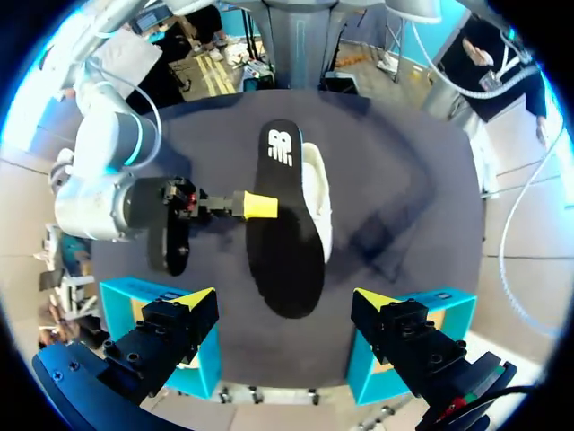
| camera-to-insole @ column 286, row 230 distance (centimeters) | 21.2 |
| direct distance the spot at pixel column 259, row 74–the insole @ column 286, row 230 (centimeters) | 123.2 |
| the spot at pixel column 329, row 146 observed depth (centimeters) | 49.6 |
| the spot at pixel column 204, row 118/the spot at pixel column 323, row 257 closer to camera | spot at pixel column 323, row 257 |
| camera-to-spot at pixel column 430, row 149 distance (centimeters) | 48.7 |
